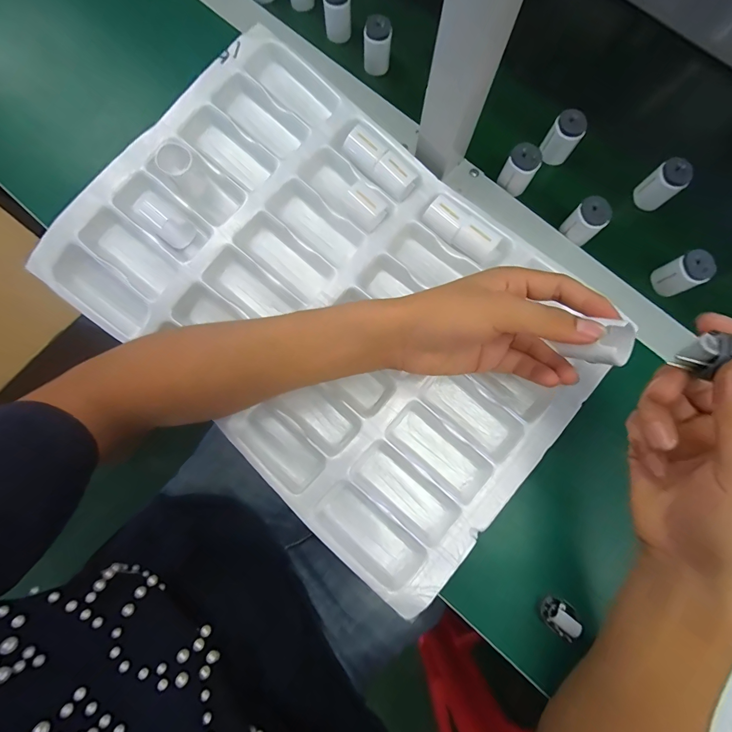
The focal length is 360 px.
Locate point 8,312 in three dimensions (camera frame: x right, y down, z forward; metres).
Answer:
(-0.465, -0.069, 0.469)

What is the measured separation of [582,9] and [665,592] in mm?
993

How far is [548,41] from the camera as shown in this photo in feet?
2.487

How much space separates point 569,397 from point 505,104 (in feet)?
2.905

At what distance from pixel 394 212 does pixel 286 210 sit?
4.05 inches

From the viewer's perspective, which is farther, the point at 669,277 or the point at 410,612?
the point at 669,277

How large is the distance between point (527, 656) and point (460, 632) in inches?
24.80

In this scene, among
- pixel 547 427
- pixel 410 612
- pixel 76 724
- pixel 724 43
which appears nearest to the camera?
pixel 76 724

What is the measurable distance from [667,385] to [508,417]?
0.136 m

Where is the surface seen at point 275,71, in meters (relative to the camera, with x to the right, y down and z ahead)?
(-0.088, -0.286, 0.351)

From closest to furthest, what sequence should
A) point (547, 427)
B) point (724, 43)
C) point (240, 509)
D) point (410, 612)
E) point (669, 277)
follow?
point (410, 612) < point (547, 427) < point (669, 277) < point (240, 509) < point (724, 43)

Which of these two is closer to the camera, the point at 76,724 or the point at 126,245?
the point at 76,724

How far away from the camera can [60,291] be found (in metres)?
0.338

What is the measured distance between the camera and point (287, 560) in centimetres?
40.4

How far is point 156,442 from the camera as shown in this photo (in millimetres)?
900

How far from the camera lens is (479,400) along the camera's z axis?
33.4 cm

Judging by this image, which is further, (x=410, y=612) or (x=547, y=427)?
(x=547, y=427)

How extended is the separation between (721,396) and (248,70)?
0.442 meters

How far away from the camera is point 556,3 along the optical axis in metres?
0.699

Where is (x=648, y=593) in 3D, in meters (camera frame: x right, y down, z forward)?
(0.180, 0.145, 0.231)

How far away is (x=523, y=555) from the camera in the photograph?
0.359 meters

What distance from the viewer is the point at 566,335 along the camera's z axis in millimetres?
223

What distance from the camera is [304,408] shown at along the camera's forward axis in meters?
0.333
